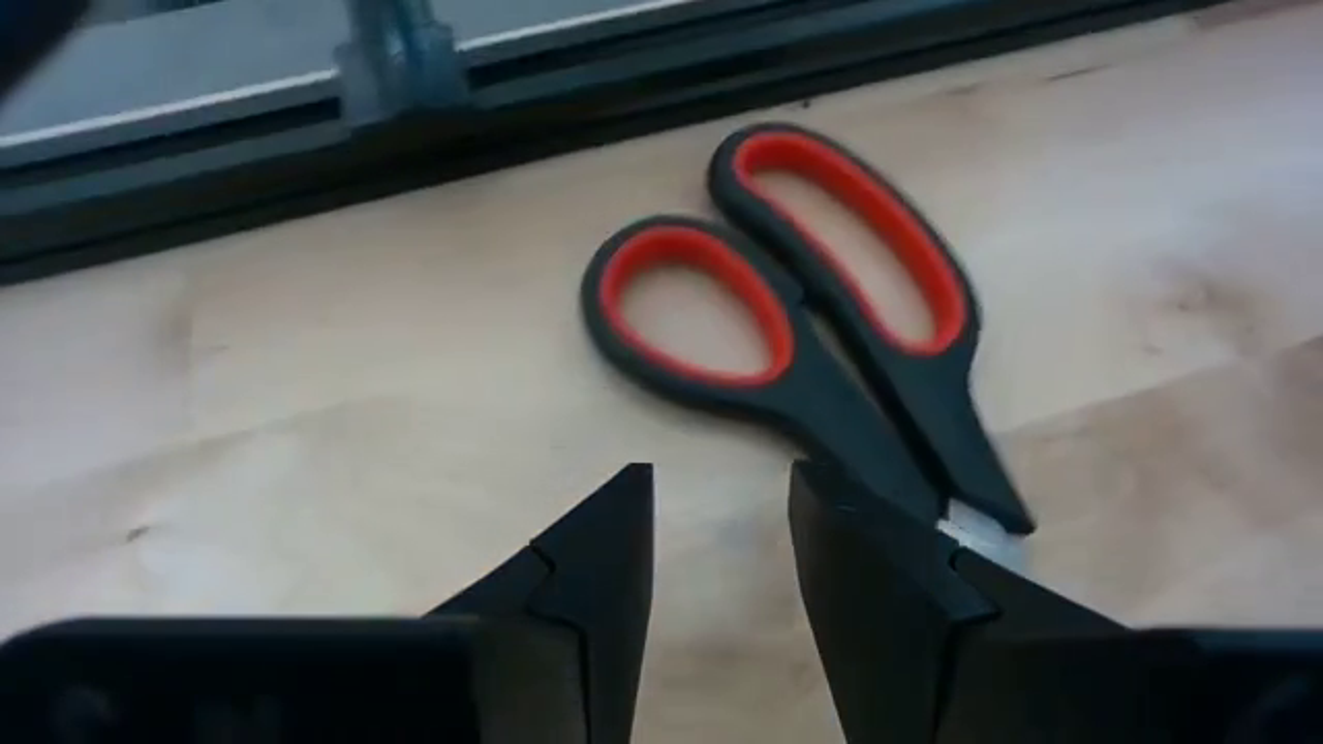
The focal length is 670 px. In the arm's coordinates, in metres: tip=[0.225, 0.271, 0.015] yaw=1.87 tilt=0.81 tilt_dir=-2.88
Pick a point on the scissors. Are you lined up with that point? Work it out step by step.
Scissors: pixel (869, 439)
Where the gripper would land if lowered vertically: (715, 524)
Gap right in the picture ≈ 0.030 m
Gap up in the picture ≈ 0.015 m
Picture right, in the arm's axes = (cos(yaw), sin(yaw)) = (cos(1.87), sin(1.87)) = (-0.295, 0.956)
Picture up, in the arm's axes = (-sin(yaw), cos(yaw)) = (-0.956, -0.295)
Move = gap right × picture right + gap up × picture up = 0.030 × (-0.295, 0.956) + 0.015 × (-0.956, -0.295) = (-0.023, 0.024) m
New position = tip + move = (0.225, 0.271) + (-0.023, 0.024) = (0.202, 0.295) m
Distance to move = √((-0.023)² + 0.024²) = 0.033 m
Lined up (within 0.02 m)? 0.033 ≥ 0.02, so no
